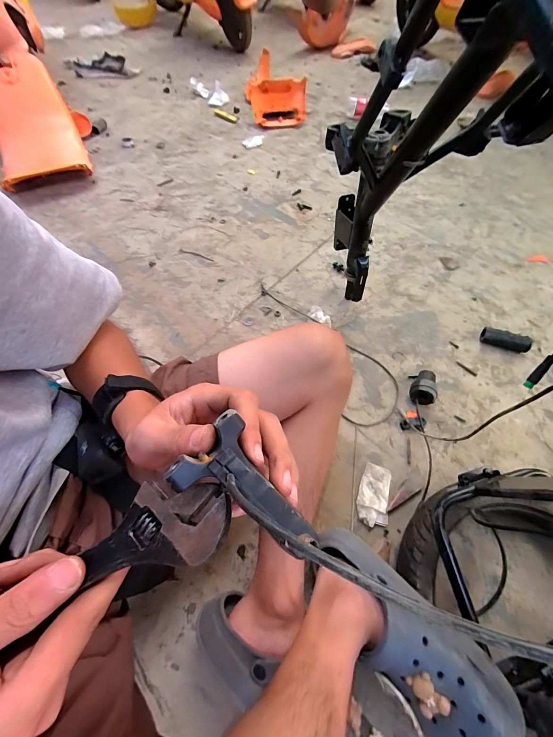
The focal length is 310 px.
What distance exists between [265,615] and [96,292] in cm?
45.0

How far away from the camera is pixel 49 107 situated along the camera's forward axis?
107.4 centimetres

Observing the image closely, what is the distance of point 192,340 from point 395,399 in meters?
0.48

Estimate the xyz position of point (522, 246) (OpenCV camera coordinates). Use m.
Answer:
(0.720, -0.359, 0.898)

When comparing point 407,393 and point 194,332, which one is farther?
point 194,332

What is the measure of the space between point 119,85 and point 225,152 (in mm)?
685

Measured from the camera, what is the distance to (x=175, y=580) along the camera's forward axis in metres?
0.50

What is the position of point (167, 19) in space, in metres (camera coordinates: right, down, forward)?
(-0.595, -1.903, 1.669)

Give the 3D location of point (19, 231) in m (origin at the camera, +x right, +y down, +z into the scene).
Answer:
(-0.197, -0.105, 0.234)

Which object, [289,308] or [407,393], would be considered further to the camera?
[289,308]

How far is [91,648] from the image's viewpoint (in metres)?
0.28

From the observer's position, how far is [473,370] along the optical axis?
0.70 metres

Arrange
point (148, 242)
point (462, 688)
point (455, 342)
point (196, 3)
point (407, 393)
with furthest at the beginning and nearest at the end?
point (196, 3), point (148, 242), point (455, 342), point (407, 393), point (462, 688)

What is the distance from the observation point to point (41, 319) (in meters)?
0.26

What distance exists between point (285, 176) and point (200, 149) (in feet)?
1.24

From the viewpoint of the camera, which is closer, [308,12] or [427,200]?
[427,200]

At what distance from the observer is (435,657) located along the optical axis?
349mm

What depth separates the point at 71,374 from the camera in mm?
357

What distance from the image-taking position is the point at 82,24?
1702mm

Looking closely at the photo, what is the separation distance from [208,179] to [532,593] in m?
1.33

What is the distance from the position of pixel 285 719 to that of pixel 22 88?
5.567 ft

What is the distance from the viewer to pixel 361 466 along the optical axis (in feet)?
1.92

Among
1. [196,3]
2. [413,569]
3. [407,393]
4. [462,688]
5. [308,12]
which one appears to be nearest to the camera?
[462,688]
